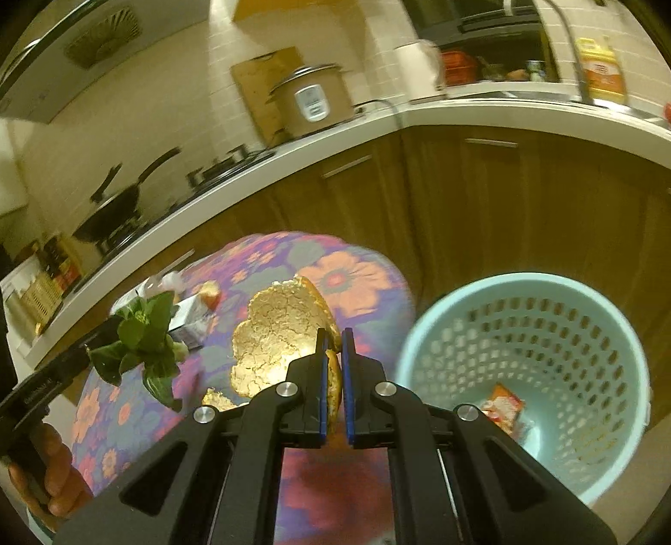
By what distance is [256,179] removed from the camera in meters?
0.55

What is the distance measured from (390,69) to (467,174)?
750 millimetres

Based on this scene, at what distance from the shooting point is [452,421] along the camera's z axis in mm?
66

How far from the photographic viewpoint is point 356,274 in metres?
0.28

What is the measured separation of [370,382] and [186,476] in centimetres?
6.6

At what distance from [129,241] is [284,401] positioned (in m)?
0.70

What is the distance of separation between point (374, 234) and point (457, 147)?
349 mm

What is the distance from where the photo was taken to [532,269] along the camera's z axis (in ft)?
1.83

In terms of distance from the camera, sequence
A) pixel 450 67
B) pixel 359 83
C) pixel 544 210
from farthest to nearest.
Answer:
pixel 359 83
pixel 450 67
pixel 544 210

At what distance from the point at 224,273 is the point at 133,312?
10.92 inches

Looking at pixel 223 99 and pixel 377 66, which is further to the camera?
pixel 377 66

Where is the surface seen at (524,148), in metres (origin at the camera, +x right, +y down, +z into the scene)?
(0.399, -0.264, 0.408)

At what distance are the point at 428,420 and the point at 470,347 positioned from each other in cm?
29.2

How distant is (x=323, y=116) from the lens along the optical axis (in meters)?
0.76

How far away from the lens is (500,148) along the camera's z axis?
46.4 cm

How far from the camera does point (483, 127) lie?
468mm

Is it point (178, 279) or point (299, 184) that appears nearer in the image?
point (178, 279)

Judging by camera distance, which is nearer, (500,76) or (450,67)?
(500,76)

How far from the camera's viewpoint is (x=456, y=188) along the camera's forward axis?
667mm

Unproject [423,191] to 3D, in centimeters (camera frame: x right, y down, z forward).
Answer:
(27.3, -25.2, 76.0)

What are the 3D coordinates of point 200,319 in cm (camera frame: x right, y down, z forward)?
(-16.9, 5.9, 29.6)

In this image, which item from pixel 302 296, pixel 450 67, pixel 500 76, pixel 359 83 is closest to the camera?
pixel 302 296

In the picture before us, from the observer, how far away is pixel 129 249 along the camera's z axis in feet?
1.53
